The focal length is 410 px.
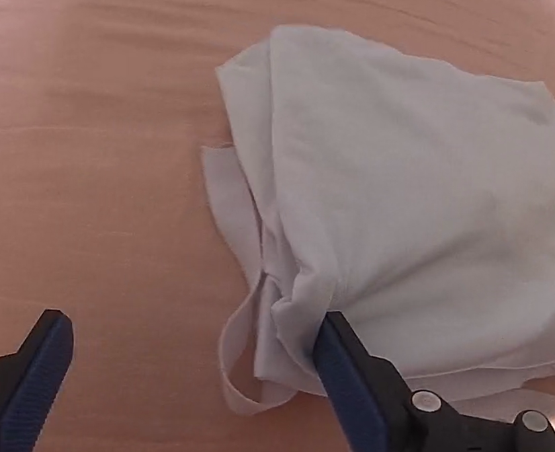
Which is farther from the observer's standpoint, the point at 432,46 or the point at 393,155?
the point at 432,46

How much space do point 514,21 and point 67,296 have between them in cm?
41.4

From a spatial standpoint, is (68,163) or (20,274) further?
(68,163)

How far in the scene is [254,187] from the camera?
0.147 m

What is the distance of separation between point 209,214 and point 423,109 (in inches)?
3.94

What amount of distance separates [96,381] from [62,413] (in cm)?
1.8

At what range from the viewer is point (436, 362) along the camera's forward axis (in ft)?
0.434

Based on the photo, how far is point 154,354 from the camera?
141mm

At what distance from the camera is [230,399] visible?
0.142m

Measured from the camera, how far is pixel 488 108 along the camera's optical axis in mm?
180

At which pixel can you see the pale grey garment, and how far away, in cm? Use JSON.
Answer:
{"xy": [409, 205], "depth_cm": 13.9}

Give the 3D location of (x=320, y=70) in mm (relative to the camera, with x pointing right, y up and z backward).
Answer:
(19, 63, -162)

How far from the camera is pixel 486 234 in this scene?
14.1 cm

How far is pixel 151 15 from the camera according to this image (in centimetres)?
20.3

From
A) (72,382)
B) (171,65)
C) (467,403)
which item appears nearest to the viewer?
(72,382)

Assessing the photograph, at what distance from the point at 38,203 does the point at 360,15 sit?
224 millimetres

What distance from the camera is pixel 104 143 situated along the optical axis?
0.547ft

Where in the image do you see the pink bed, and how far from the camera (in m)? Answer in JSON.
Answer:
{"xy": [60, 150], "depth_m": 0.160}

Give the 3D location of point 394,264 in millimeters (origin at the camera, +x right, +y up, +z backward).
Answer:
(39, -12, -131)
